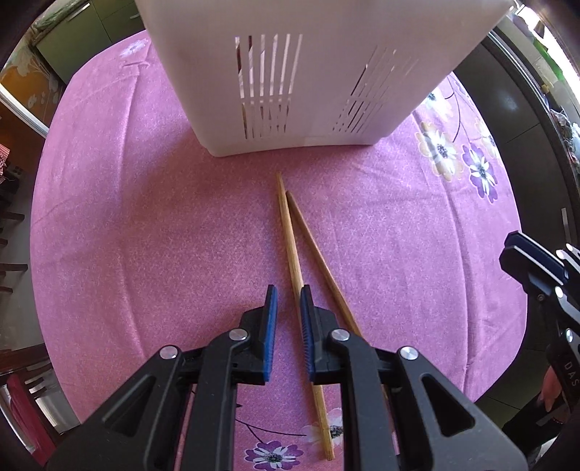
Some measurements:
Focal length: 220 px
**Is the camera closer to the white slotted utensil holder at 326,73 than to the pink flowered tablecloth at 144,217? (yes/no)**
Yes.

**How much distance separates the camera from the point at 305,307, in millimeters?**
101 mm.

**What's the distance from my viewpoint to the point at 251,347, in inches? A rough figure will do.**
3 in.

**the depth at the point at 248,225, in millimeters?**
141 mm.

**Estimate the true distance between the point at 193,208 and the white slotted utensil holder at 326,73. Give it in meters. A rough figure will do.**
0.11 m.

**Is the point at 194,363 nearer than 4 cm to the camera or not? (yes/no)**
No.

